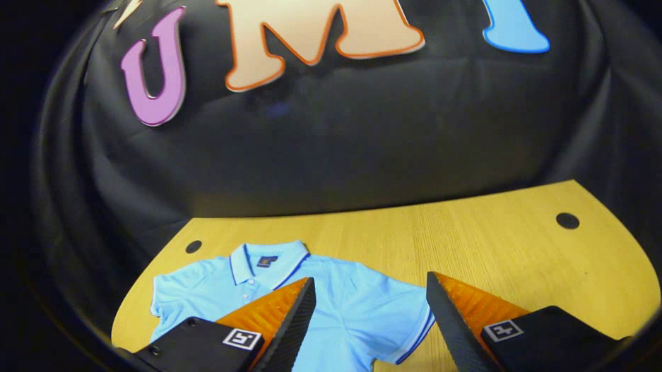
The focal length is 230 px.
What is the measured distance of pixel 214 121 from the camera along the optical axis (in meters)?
0.413

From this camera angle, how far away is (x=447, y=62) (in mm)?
300

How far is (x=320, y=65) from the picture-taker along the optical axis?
0.339m

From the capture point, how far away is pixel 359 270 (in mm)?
330

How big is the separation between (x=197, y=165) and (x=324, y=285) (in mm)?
417

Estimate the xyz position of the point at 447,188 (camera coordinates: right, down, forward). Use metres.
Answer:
(0.240, 0.006, 0.425)

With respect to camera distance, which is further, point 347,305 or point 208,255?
point 208,255

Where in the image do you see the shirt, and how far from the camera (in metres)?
[333, 344], 0.213 metres

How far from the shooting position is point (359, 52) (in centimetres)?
31.8

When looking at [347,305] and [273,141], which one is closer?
[347,305]

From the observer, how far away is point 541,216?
269 mm

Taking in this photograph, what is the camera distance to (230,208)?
1.787ft

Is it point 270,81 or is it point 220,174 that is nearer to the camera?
point 270,81

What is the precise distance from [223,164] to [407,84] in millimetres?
418

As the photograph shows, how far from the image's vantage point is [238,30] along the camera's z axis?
303 mm

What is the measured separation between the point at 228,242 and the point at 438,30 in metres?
0.660

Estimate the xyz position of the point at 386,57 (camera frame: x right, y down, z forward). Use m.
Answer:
(0.084, -0.247, 0.317)

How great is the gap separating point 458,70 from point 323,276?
464 mm
